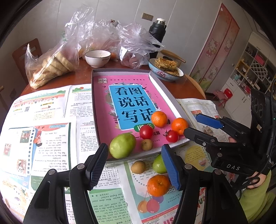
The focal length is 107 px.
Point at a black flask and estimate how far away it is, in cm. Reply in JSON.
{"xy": [157, 32], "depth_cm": 46.4}
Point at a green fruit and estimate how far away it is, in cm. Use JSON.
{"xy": [122, 145], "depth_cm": 16.3}
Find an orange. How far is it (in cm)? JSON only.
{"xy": [158, 185], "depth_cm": 14.5}
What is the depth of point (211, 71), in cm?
158.8
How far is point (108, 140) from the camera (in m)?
0.204
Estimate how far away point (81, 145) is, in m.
0.190
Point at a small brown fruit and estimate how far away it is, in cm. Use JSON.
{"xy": [147, 144], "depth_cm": 19.4}
